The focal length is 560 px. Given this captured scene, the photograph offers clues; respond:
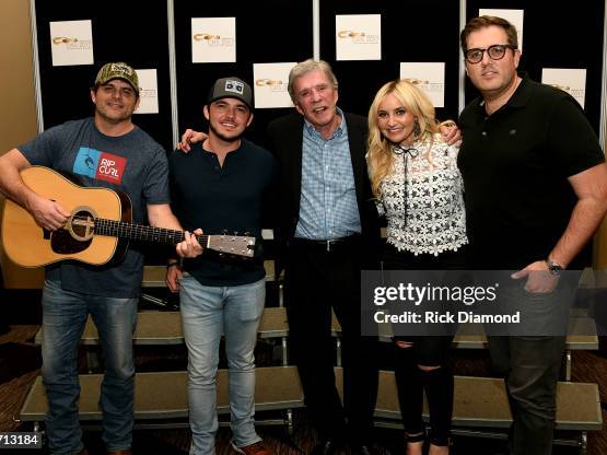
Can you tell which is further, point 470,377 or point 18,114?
point 18,114

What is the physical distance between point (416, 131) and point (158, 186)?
1038 millimetres

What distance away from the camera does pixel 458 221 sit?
2.08 metres

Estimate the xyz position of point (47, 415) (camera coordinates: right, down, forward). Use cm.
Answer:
(-109, 80, 238)

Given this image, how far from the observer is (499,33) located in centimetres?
185

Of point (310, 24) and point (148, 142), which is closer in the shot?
point (148, 142)

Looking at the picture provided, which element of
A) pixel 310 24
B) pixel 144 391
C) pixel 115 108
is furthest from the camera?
pixel 310 24

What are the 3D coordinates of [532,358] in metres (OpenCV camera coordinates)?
(0.78, 0.44, 1.91)

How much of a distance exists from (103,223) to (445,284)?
1352 millimetres

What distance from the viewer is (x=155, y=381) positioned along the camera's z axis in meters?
2.93

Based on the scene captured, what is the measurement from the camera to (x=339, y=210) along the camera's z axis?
2290 mm

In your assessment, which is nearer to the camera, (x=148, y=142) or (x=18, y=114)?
(x=148, y=142)

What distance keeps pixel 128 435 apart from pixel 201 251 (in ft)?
3.09

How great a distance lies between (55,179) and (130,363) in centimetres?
82

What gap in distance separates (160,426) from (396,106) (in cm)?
186

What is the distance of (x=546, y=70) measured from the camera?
3.87m

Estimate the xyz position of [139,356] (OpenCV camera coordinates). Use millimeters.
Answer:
(-1137, 890, 3873)

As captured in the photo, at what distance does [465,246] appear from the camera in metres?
2.09

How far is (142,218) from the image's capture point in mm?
2309

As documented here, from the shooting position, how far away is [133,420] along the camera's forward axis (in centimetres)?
256

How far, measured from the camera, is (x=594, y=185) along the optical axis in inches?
69.1

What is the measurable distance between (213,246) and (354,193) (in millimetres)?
617

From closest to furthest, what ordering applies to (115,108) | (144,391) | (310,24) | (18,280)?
(115,108), (144,391), (310,24), (18,280)
